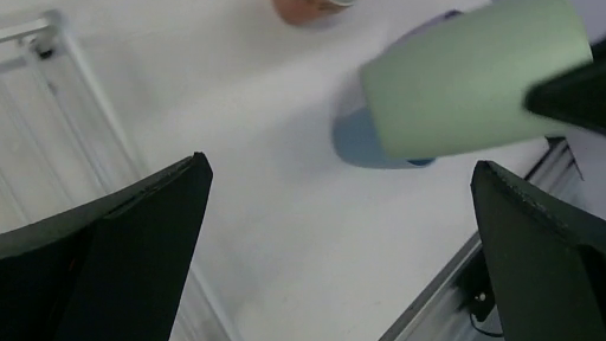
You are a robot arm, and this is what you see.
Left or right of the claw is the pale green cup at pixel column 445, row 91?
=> right
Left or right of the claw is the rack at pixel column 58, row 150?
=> left
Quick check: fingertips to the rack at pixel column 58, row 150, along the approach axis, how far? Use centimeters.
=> 11.6 centimeters
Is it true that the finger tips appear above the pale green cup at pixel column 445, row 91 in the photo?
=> no
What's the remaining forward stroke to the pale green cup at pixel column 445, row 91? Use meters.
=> 0.066 meters
